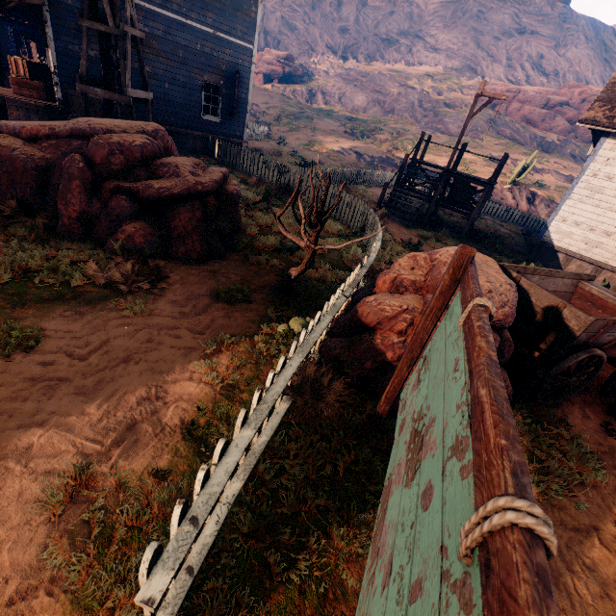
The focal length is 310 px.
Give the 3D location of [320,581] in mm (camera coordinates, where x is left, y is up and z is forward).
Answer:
(-99, -2091, 2352)

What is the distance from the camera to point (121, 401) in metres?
3.29

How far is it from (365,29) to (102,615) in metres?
79.3

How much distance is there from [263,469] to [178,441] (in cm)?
90

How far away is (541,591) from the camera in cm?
60

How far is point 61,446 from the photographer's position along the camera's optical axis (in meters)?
2.77

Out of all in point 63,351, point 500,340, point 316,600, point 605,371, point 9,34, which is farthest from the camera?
point 9,34

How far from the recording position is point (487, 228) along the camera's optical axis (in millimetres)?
16828

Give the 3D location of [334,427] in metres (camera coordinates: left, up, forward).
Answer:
(-0.31, -1.41, 3.61)

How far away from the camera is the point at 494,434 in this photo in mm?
937

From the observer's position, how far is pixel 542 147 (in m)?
37.1

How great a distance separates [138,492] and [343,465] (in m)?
1.88

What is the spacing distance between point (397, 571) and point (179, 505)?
45.6 inches

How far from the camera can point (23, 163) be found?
5.34 meters

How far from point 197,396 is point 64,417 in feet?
4.03

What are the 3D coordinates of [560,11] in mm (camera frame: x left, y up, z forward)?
(-46245, 54349, 56375)

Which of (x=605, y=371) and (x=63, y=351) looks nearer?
(x=63, y=351)

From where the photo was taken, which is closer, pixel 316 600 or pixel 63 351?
pixel 316 600

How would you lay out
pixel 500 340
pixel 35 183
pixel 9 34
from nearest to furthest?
pixel 500 340, pixel 35 183, pixel 9 34

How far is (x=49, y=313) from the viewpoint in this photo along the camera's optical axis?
410cm

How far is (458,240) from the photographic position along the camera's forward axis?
41.5 feet

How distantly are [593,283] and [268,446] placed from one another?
6967 mm

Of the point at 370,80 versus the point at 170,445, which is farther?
the point at 370,80
